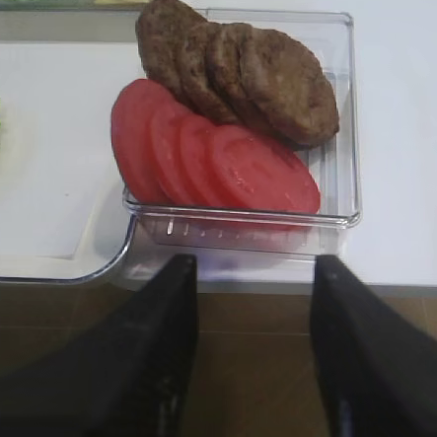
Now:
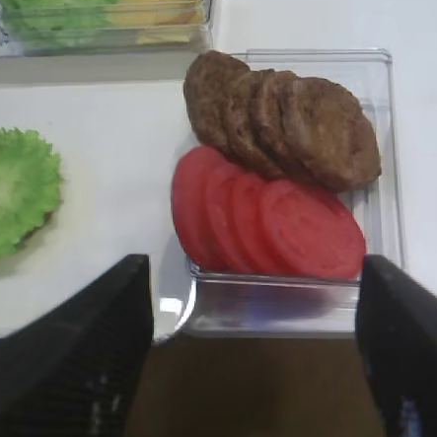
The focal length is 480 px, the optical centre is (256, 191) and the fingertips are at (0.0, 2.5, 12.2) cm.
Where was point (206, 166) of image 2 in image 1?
[153, 100]
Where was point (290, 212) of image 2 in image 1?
[242, 156]
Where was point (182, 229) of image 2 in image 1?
[123, 160]
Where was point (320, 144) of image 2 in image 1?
[277, 89]
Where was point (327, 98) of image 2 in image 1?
[287, 51]
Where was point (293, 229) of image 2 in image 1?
[244, 171]
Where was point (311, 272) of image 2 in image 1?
[261, 209]
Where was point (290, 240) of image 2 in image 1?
[241, 179]
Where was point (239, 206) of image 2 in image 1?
[187, 143]
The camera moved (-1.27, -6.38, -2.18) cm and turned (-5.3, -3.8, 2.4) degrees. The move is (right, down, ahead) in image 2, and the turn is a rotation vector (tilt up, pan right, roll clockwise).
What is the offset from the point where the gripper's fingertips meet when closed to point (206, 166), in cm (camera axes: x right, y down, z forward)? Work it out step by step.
Match in image 1: (153, 100)
Lens distortion: small
Corrected for the turn = (153, 100) rotated by (5.3, 3.8, -2.4) degrees = (179, 58)
Disparity in y = 58 − 166 = -108 px
Pixels from centre = 58 − 191 = -133 px
Depth = (focal length × move down − pixels from centre × move ahead) / disparity = (480 × (-6.38) − (-133) × (-2.18)) / (-108) = (-3062.4 − 289.94) / (-108) = -3352.34 / (-108) = 31.0 cm
Right of the camera = (x − centre x) × depth / focal length = (206 − 256) × 31.0 / 480 = -3.2 cm
Down from the camera = (y − centre y) × depth / focal length = (166 − 191) × 31.0 / 480 = -1.6 cm
From the fingertips = (right, down, depth) − fingertips = (-3.2, -1.6, 31.0) − (0.0, 2.5, 12.2) = (-3.2, -4.1, 18.8) cm
Would the fingertips close on that exact spot? no
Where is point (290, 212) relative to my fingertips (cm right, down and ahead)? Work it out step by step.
Match in image 1: (242, 156)
Lens distortion: small
Corrected for the turn = (242, 156) rotated by (5.3, 3.8, -2.4) degrees = (271, 111)
Disparity in y = 111 − 212 = -101 px
Pixels from centre = 111 − 191 = -80 px
Depth = (focal length × move down − pixels from centre × move ahead) / disparity = (480 × (-6.38) − (-80) × (-2.18)) / (-101) = (-3062.4 − 174.4) / (-101) = -3236.8 / (-101) = 32.0 cm
Right of the camera = (x − centre x) × depth / focal length = (290 − 256) × 32.0 / 480 = 2.3 cm
Down from the camera = (y − centre y) × depth / focal length = (212 − 191) × 32.0 / 480 = 1.4 cm
From the fingertips = (right, down, depth) − fingertips = (2.3, 1.4, 32.0) − (0.0, 2.5, 12.2) = (2.3, -1.1, 19.8) cm
Would the fingertips close on that exact spot? no
